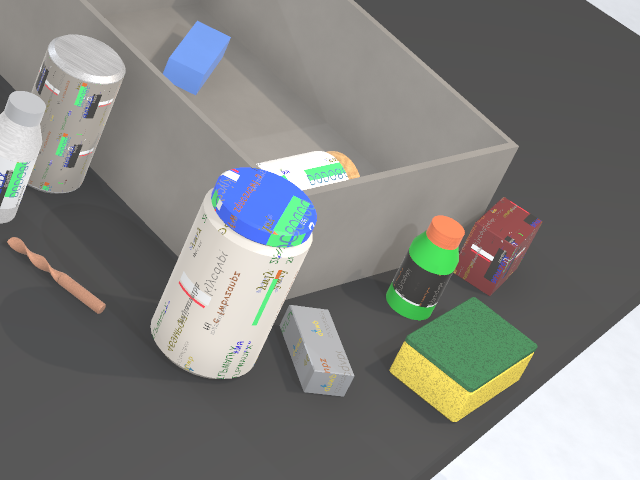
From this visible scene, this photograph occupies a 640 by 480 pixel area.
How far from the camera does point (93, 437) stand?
1.564m

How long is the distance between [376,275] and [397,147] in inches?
6.51

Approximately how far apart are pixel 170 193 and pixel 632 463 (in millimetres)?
1865

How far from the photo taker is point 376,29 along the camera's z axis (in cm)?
198.0

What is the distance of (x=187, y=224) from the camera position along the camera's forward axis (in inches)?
69.62

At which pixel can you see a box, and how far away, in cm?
(316, 351), 170.9 cm

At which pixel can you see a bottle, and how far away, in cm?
[426,269], 181.2 cm

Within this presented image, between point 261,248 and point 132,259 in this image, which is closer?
point 261,248

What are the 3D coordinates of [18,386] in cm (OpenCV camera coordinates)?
(-22.2, 10.8, 157.7)

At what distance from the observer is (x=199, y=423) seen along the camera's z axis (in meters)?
1.622

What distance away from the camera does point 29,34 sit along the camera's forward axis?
1.864 metres

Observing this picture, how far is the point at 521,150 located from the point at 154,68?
0.515m

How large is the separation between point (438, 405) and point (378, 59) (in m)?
0.388

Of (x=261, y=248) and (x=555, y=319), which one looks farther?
(x=555, y=319)

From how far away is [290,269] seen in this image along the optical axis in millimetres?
1618

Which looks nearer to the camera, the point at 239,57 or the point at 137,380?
the point at 137,380

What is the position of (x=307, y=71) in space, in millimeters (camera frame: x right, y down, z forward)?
(-12, -161, 2050)

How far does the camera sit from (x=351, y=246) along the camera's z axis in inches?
71.24

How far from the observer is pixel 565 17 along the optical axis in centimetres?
244.1
